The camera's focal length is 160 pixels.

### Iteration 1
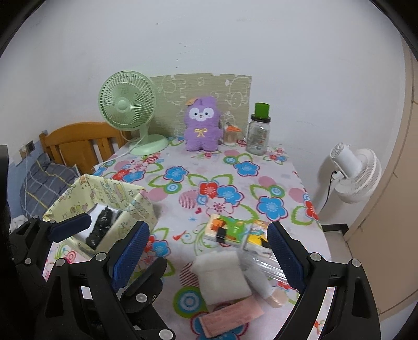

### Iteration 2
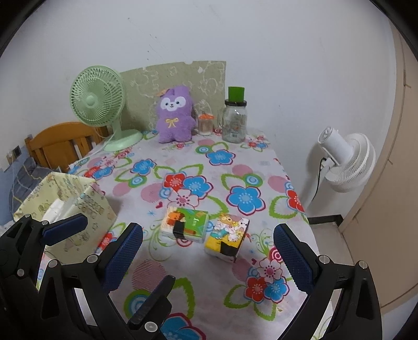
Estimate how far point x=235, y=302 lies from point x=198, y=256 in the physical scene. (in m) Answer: ~0.092 meters
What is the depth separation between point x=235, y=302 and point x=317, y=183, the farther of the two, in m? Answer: ~0.472 meters
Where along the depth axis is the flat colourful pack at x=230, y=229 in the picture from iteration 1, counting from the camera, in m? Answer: ~0.289 meters
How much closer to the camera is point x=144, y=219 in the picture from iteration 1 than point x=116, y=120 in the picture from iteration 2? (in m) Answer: 0.239 meters
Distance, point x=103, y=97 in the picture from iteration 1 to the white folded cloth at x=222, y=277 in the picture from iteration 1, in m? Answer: ~0.600 meters
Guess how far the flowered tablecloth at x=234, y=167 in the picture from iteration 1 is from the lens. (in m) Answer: ~0.506 meters
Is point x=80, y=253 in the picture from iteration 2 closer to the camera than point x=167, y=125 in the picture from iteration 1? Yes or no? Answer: Yes
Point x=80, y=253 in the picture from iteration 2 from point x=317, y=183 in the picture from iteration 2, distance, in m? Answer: ~0.867 meters
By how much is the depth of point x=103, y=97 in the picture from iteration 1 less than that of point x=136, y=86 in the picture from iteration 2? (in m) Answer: 0.139 meters
